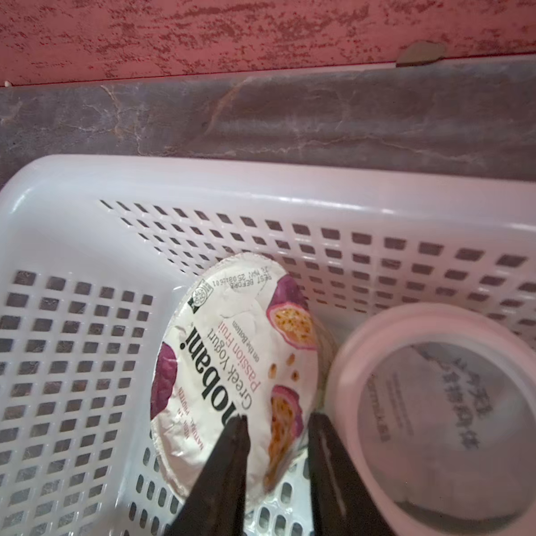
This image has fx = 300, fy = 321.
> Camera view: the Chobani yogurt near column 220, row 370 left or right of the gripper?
left
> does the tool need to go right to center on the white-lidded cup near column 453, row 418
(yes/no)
Yes.
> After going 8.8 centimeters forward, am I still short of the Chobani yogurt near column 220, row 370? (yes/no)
No.
